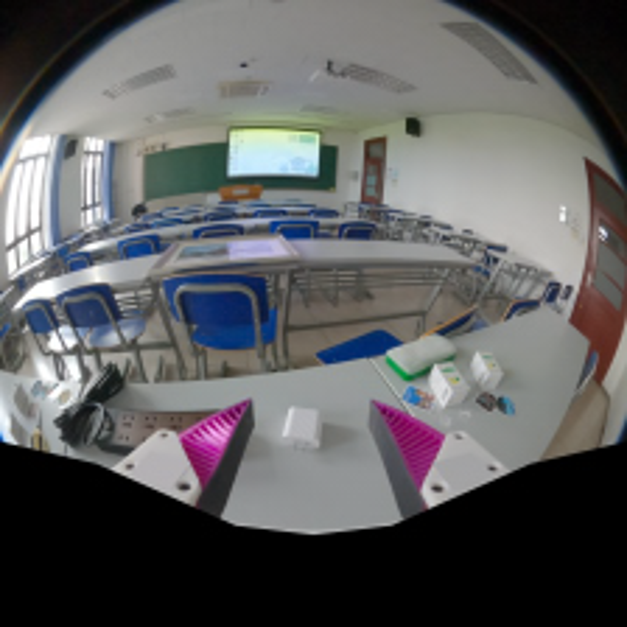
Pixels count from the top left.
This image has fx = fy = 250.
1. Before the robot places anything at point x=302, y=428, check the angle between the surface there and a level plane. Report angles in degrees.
11°
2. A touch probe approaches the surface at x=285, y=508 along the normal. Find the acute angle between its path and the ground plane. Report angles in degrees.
90°
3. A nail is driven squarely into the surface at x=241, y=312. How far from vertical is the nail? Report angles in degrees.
83°
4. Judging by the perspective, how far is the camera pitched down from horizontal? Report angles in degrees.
30°
